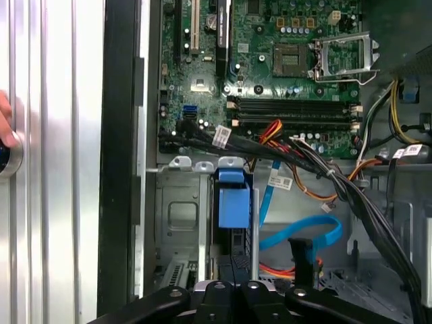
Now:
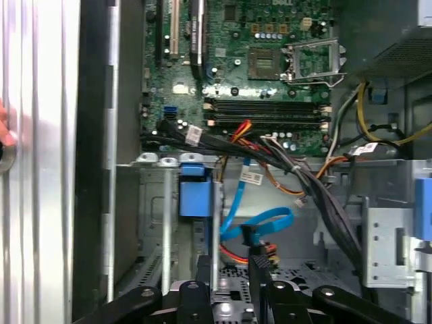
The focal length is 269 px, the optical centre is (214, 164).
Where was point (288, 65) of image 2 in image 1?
[316, 62]
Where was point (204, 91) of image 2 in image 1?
[226, 89]
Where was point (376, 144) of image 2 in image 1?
[420, 146]
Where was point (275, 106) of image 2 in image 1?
[302, 106]
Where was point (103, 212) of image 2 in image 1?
[133, 223]
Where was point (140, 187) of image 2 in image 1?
[157, 192]
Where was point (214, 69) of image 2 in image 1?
[237, 66]
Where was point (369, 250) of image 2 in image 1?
[428, 265]
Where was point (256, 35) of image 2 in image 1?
[282, 29]
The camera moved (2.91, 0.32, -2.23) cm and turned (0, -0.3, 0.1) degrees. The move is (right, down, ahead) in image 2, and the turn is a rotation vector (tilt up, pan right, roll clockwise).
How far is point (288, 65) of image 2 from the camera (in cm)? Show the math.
Match in image 1: (316, 62)
Lens distortion: small
Without the rotation = (316, 62) rotated by (0, 0.3, -0.1) degrees = (317, 62)
Disparity in x = 317 − 288 = 29 px
Pixels from centre = 317 − 214 = 103 px
Depth = (focal length × move right − pixels from centre × move ahead) / disparity = (269 × 2.91 − 103 × (-2.23)) / 29 = (782.79 − (-229.69)) / 29 = 1012.48 / 29 = 34.9 cm
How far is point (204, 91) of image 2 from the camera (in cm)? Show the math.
Match in image 1: (226, 89)
Lens distortion: small
Without the rotation = (226, 89) rotated by (0, 0.3, -0.1) degrees = (227, 89)
Disparity in x = 227 − 204 = 23 px
Pixels from centre = 227 − 214 = 13 px
Depth = (focal length × move right − pixels from centre × move ahead) / disparity = (269 × 2.91 − 13 × (-2.23)) / 23 = (782.79 − (-28.99)) / 23 = 811.78 / 23 = 35.3 cm
